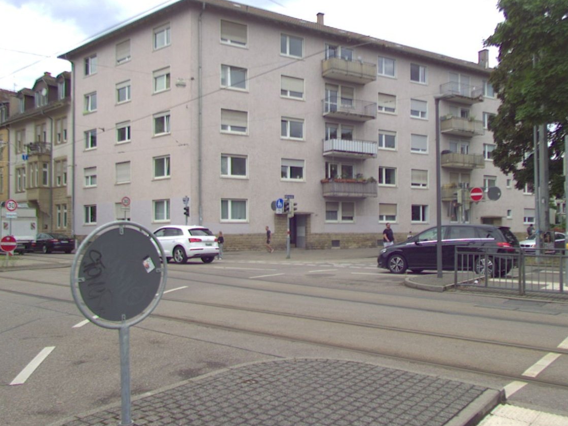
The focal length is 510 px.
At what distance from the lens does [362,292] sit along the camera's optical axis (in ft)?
38.7

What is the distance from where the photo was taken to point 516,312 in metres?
8.42

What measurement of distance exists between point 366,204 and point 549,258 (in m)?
29.5

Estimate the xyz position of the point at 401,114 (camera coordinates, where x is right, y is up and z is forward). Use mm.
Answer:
(9681, 7870, 41571)

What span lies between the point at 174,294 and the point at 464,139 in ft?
128

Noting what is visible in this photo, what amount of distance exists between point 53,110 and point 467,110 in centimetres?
3568

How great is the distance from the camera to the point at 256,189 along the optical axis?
113 feet

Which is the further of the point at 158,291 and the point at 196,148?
the point at 196,148

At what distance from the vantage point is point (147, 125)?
3498 centimetres

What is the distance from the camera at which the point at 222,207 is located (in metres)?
33.7

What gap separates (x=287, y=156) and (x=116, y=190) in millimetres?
12857

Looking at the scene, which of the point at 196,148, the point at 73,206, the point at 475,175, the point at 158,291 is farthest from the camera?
the point at 475,175

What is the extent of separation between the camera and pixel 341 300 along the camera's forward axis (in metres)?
10.4

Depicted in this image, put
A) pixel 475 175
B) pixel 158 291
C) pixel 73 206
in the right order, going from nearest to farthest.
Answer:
pixel 158 291
pixel 73 206
pixel 475 175

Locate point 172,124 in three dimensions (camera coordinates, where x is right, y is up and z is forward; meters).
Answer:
(-7.33, 5.65, 33.35)

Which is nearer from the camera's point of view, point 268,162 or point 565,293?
point 565,293

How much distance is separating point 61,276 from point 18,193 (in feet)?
116

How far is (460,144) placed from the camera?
4521 cm

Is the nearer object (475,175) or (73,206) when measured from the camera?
(73,206)

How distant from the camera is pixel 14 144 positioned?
160 ft

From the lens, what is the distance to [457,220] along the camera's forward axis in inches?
1758

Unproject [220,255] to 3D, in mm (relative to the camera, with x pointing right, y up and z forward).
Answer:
(-2747, -1766, 21780)

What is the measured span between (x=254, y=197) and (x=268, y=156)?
300 centimetres
